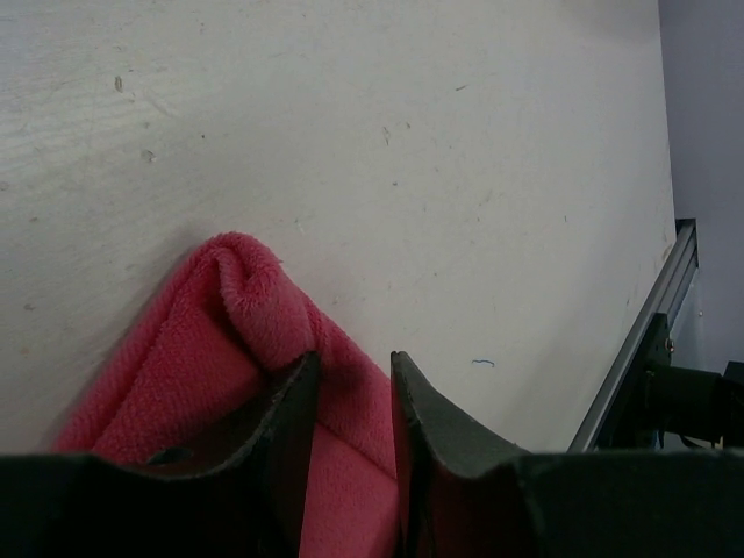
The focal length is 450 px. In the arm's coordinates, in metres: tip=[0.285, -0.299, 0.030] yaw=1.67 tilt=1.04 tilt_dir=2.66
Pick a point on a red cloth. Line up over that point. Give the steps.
Red cloth: pixel (228, 322)
Where the gripper would land: (339, 354)
Offset right in the image ≈ -0.037 m
Offset up in the image ≈ 0.013 m
Image right, in the arm's axes = (cos(yaw), sin(yaw)) = (cos(1.67), sin(1.67)) = (-0.099, 0.995)
Image up, in the arm's axes = (-sin(yaw), cos(yaw)) = (-0.995, -0.099)
Move = offset right × image right + offset up × image up = -0.037 × (-0.099, 0.995) + 0.013 × (-0.995, -0.099) = (-0.009, -0.038) m
Goal = tip + move = (0.285, -0.299) + (-0.009, -0.038) = (0.276, -0.337) m
Distance to move = √((-0.009)² + (-0.038)²) = 0.039 m
Lined up before the move (within 0.02 m)? 0.039 ≥ 0.02, so no
